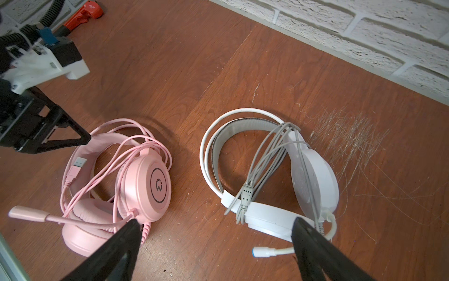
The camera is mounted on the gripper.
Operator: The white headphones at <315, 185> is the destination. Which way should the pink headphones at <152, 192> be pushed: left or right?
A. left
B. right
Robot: B
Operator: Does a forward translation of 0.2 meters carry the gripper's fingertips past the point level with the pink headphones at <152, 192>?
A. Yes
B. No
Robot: A
